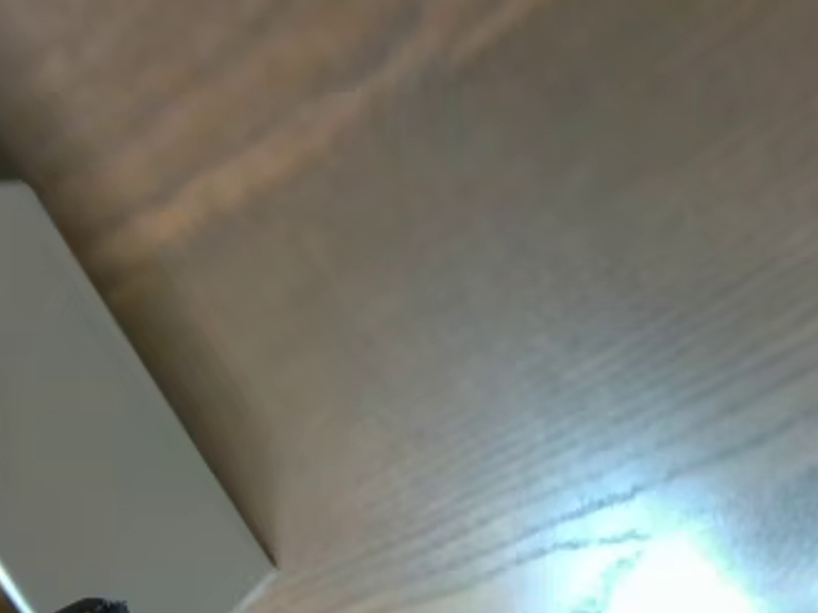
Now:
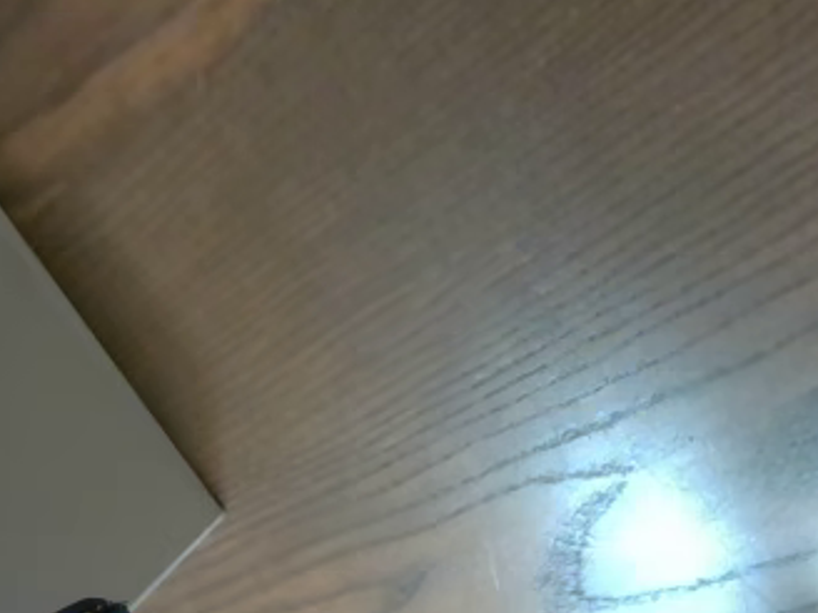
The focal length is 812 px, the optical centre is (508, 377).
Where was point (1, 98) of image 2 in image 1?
[107, 200]
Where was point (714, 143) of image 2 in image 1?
[723, 254]
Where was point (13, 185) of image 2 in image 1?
[112, 272]
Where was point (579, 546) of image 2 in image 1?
[601, 608]
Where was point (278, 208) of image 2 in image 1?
[343, 299]
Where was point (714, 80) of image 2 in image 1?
[723, 203]
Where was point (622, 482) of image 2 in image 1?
[640, 549]
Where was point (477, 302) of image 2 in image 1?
[515, 385]
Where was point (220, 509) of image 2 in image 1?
[273, 567]
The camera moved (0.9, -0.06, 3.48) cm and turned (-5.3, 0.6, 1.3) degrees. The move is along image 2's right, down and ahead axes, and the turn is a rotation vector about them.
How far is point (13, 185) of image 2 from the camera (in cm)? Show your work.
In image 1: (112, 272)
Lens distortion: small
With the camera's turn undone = (112, 272) rotated by (5.3, -0.6, -1.3) degrees = (92, 203)
Shift in x = 92 - 13 = 79 px
Pixels from centre = 92 - 508 = -416 px
Depth = (focal length · move right - pixels from centre · move ahead) / shift = (812 · 0.9 - (-416) · 3.48) / 79 = (730.8 - (-1447.68)) / 79 = 2178.48 / 79 = 27.6 cm
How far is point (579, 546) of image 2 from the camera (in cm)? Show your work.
In image 1: (601, 608)
Lens distortion: small
With the camera's turn undone = (601, 608) rotated by (5.3, -0.6, -1.3) degrees = (595, 526)
Shift in y = 526 - 546 = -20 px
Pixels from centre = 526 - 377 = 149 px
Depth = (focal length · move down - pixels from centre · move ahead) / shift = (812 · (-0.06) - 149 · 3.48) / (-20) = (-48.72 - 518.52) / (-20) = -567.24 / (-20) = 28.4 cm
